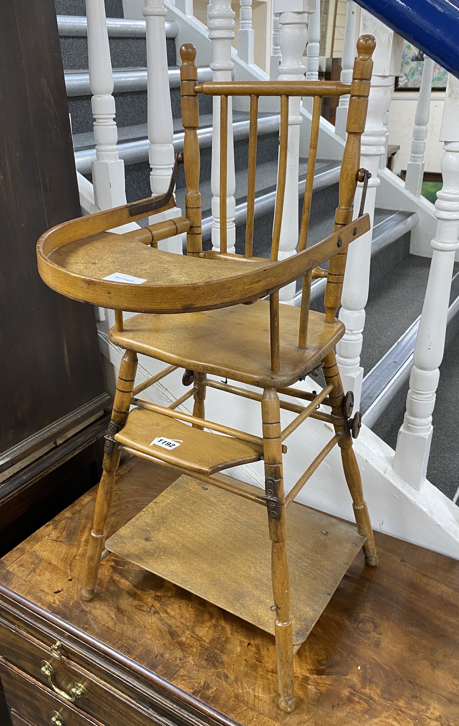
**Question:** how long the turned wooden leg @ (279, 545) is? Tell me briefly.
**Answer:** Approximately 42.3 cm.

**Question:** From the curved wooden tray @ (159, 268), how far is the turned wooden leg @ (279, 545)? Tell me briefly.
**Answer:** Approximately 39.1 cm.

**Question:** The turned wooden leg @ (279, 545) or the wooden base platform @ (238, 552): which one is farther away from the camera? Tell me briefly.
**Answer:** The wooden base platform.

